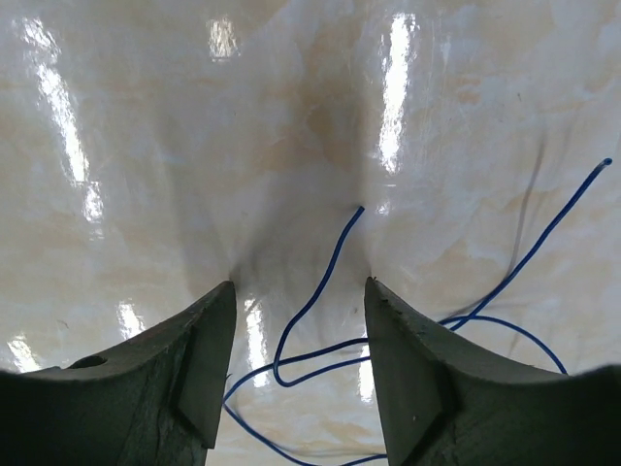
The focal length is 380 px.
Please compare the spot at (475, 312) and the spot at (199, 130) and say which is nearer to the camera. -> spot at (199, 130)
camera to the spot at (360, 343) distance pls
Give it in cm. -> 17.0
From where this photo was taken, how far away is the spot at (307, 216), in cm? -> 13.7
